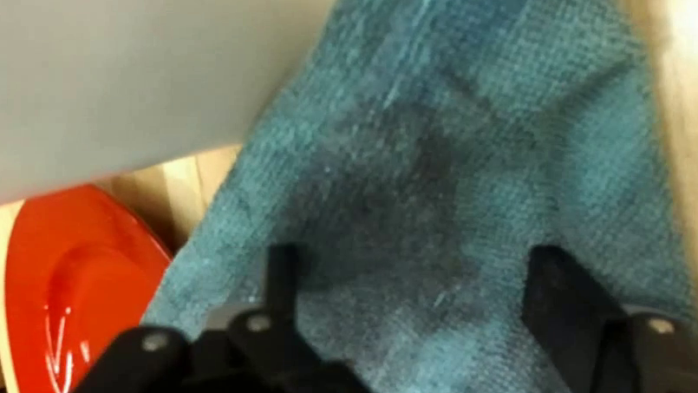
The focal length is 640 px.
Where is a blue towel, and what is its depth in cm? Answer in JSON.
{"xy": [427, 136], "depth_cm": 15.2}
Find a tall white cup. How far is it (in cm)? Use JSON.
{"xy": [125, 30], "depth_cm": 13.4}
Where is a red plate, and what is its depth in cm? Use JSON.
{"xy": [77, 283], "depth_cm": 36.7}
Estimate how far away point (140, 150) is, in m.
0.164
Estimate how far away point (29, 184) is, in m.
0.145
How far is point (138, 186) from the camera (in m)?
0.309
